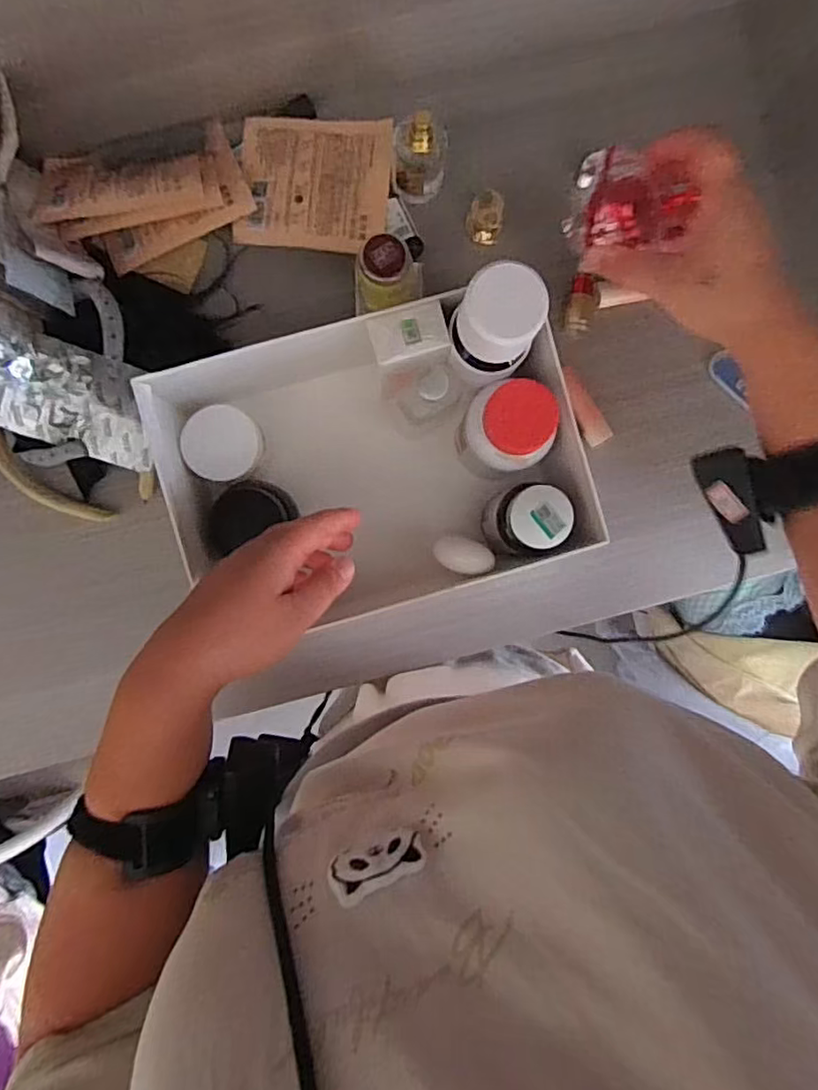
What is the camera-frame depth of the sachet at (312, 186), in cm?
50.2
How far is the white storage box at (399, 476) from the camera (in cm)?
46.2
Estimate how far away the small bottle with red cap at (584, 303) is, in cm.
53.1
